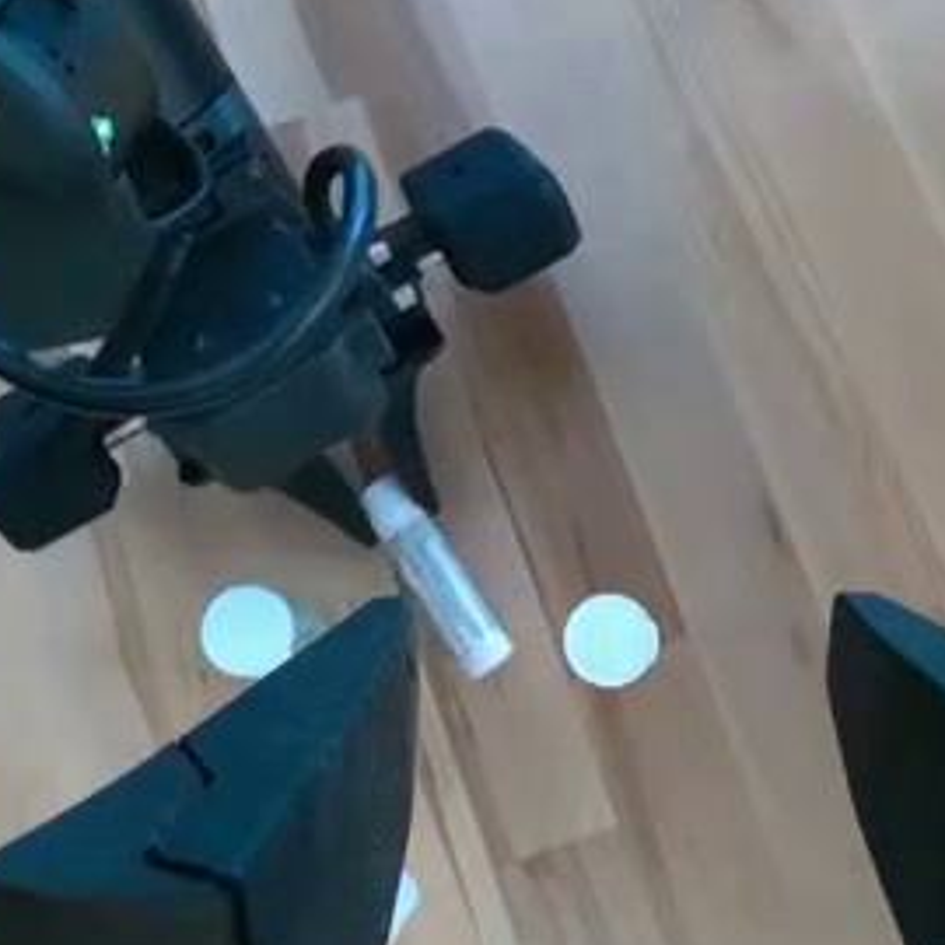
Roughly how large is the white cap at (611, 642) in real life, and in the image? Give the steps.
Physical size: about 2.7 cm
Edge pixels: (565, 642), (659, 642)
Apparent size = 659 - 565 = 94 px
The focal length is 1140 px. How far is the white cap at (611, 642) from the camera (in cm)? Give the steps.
Depth = focal length * physical size / apparent size = 1140 * 2.7 / 94 = 32.7 cm
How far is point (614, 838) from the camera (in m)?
0.37
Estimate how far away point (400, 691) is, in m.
0.09
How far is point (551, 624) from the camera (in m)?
0.39
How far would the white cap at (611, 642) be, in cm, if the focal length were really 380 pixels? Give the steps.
Depth = focal length * physical size / apparent size = 380 * 2.7 / 94 = 10.9 cm
